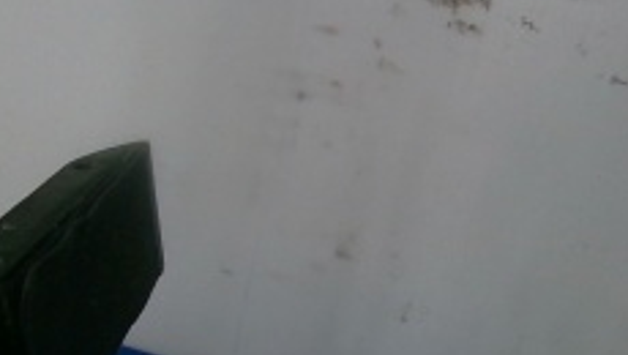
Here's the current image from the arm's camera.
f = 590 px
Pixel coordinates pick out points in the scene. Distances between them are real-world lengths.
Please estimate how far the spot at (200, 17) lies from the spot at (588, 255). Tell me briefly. About 8.0 inches, straight-line.
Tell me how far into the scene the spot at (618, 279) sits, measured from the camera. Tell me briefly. 10.2 inches, roughly.
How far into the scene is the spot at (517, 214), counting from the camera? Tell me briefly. Somewhere near 10.3 inches.
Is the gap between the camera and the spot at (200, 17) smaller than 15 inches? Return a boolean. true
